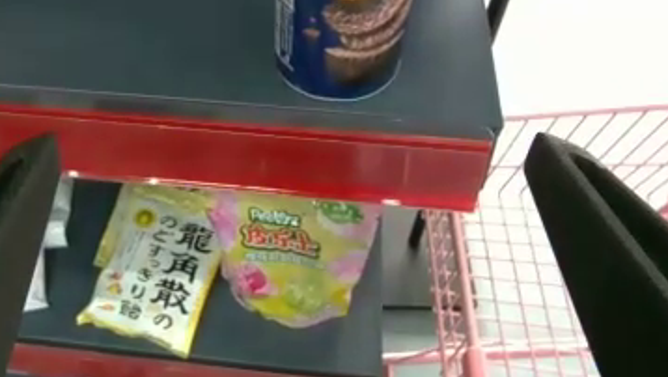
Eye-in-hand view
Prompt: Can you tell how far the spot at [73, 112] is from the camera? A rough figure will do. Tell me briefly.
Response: 12 inches, roughly.

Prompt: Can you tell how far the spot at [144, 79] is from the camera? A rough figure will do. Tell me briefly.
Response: 12 inches, roughly.

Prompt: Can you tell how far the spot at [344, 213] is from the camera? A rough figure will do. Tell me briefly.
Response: 22 inches, roughly.

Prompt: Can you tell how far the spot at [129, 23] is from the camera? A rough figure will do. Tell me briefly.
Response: 13 inches, roughly.

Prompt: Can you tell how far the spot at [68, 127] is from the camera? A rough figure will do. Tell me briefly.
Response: 12 inches, roughly.

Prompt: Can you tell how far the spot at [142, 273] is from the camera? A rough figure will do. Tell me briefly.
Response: 26 inches, roughly.

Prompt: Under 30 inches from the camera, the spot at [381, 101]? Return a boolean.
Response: true

